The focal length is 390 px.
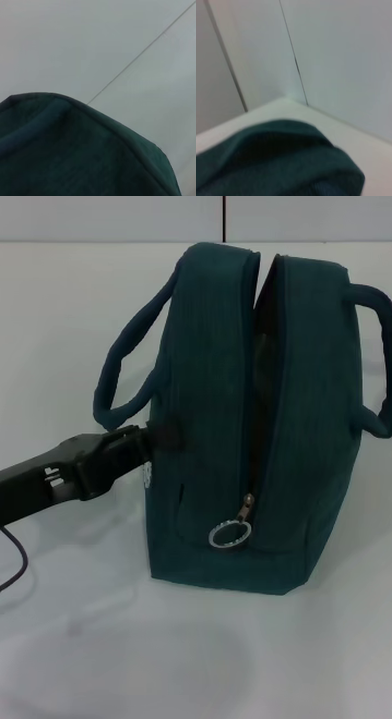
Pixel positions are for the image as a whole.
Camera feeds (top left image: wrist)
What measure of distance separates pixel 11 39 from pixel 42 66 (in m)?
0.073

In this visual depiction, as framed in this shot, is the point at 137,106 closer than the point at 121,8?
No

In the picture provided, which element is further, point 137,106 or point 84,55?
point 137,106

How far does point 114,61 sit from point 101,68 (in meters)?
0.026

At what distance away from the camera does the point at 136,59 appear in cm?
67.6

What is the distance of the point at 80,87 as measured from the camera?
628mm

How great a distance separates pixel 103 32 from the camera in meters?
0.577

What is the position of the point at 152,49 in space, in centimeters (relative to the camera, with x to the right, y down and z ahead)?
(9.5, -8.5, 68.7)

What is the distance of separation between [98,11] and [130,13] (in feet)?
0.219

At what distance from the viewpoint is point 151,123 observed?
2.879 feet

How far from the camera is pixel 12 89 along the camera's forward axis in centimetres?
53.8

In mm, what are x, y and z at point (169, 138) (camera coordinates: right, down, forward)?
(186, 106, 1012)

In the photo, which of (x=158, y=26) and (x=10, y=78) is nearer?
(x=10, y=78)

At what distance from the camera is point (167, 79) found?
0.795 metres

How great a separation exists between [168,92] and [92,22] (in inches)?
13.30

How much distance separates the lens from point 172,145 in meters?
1.059

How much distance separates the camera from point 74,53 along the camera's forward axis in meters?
0.565
